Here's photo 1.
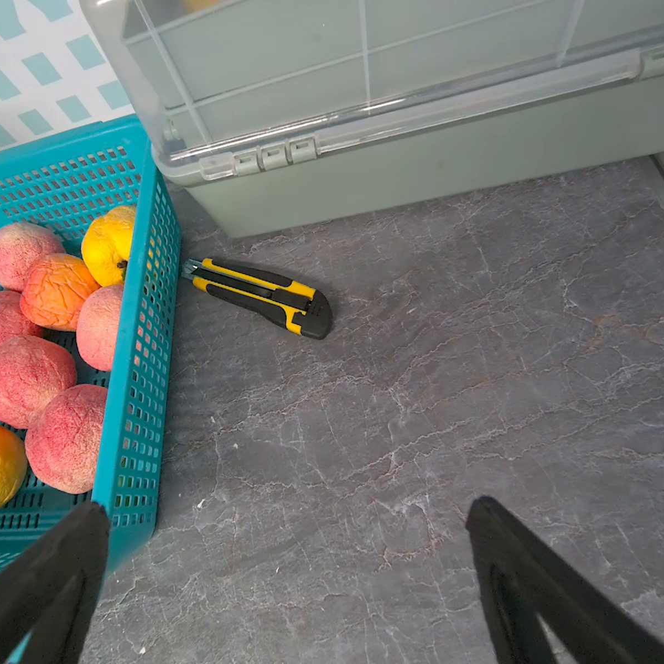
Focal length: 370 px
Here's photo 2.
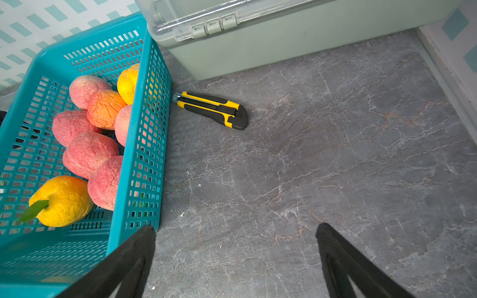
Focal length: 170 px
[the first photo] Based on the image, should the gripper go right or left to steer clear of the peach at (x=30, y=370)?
right

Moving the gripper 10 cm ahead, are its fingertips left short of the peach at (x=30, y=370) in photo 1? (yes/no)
Yes.

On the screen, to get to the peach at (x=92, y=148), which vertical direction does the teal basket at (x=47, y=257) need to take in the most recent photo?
up

